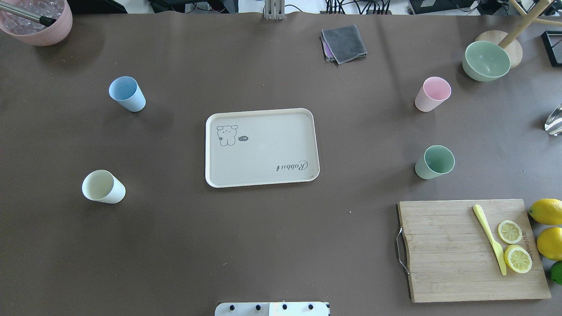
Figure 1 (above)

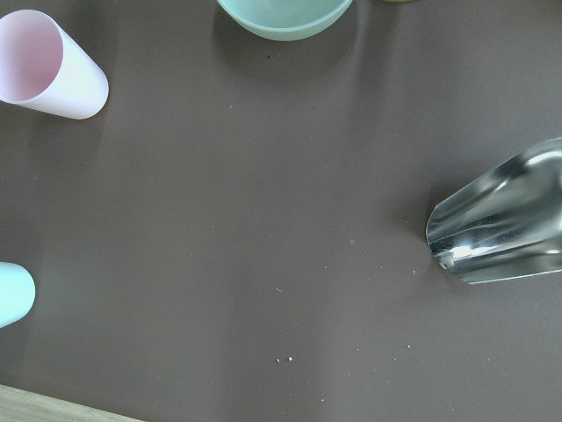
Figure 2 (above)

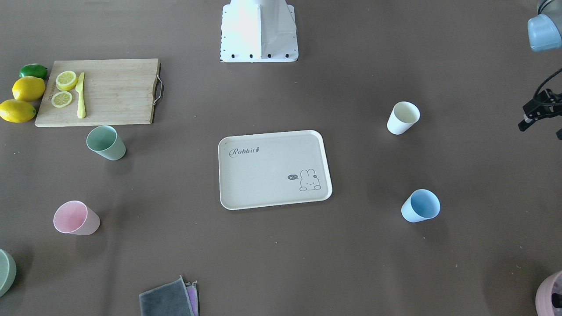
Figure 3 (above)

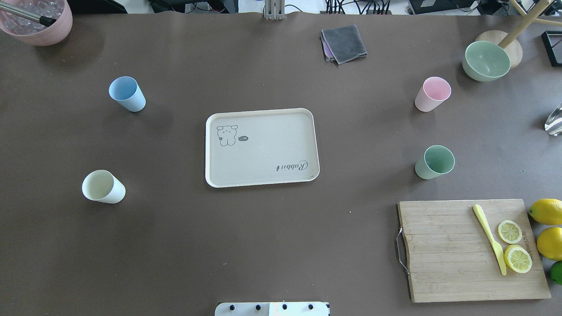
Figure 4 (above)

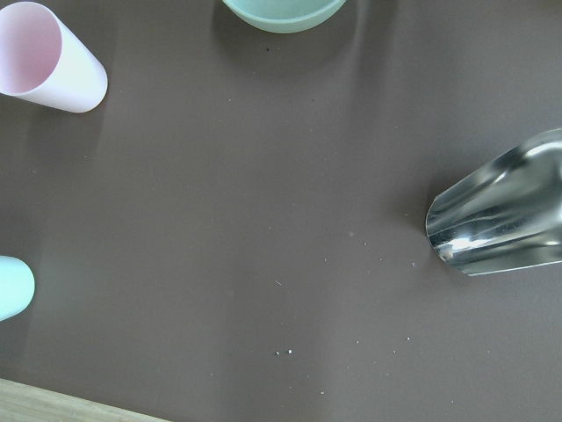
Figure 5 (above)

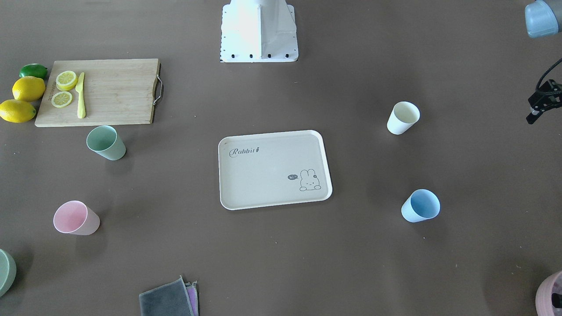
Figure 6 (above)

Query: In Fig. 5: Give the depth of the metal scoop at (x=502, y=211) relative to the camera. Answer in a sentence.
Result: The distance between the lens and the metal scoop at (x=502, y=211) is 12.5 inches.
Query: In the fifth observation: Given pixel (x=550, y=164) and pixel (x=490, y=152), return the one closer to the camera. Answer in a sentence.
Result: Of pixel (x=550, y=164) and pixel (x=490, y=152), the camera is closer to pixel (x=550, y=164).
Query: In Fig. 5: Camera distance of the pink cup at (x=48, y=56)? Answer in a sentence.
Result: The camera's distance to the pink cup at (x=48, y=56) comes out to 14.4 inches.
